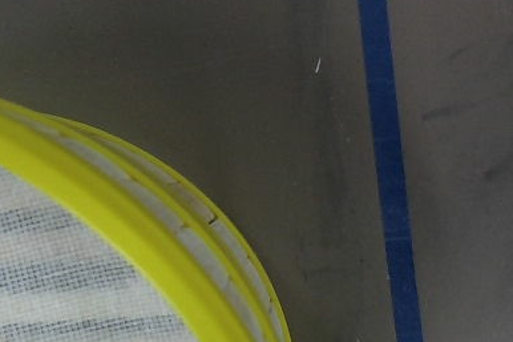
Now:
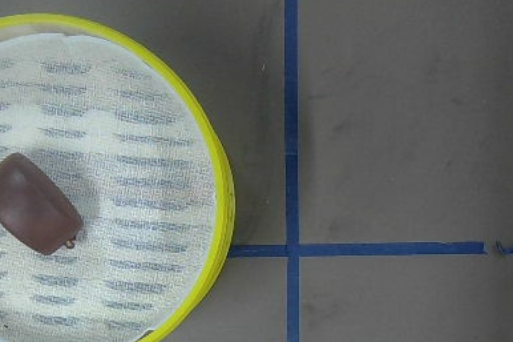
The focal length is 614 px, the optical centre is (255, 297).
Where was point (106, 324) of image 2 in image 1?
out of view
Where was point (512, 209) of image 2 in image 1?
out of view
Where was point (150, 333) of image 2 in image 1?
out of view
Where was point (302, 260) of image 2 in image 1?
out of view
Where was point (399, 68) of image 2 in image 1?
out of view
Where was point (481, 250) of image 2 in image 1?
out of view
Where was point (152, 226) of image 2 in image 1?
out of view
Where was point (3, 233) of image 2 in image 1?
out of view
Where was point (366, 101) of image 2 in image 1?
out of view
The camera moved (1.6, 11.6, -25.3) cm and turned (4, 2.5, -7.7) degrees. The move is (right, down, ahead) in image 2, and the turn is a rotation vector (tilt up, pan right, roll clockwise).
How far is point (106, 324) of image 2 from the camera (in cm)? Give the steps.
Same point in image 1: out of view, so can't triangulate
Depth ≈ 41.6 cm
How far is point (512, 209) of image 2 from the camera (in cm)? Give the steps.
Same point in image 1: out of view, so can't triangulate
Depth ≈ 49.2 cm
